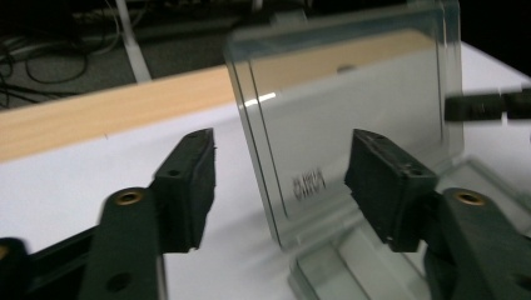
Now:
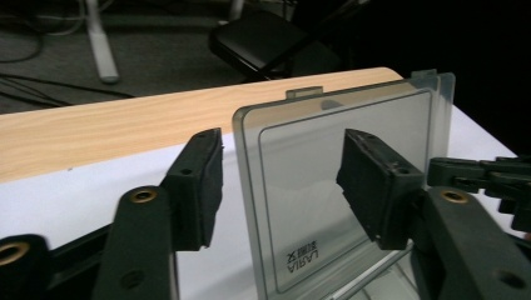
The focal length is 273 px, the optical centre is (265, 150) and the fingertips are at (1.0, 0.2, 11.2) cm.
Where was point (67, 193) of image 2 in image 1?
[104, 155]
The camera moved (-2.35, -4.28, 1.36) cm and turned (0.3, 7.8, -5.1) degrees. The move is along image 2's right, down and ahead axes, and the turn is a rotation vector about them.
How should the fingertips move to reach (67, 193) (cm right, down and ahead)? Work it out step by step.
Match in image 1: (104, 155)
Lens distortion: small
Corrected for the turn = (104, 155) rotated by (-0.3, -7.8, 5.1) degrees = (49, 139)
Parallax in y = 139 - 193 = -54 px
Pixels from centre = 139 - 150 = -11 px
Depth = (focal length · move down - pixels from centre · move ahead) / parallax = (273 · (-4.28) - (-11) · 1.36) / (-54) = (-1168.44 - (-14.96)) / (-54) = -1153.48 / (-54) = 21.4 cm
Right of the camera ≈ -15.7 cm
Down from the camera ≈ 3.4 cm
Offset = (right, down, depth) - fingertips = (-15.7, 3.4, 21.4) - (1.0, 0.2, 11.2) = (-16.7, 3.2, 10.2) cm
Would closing now pinch that exact spot? no
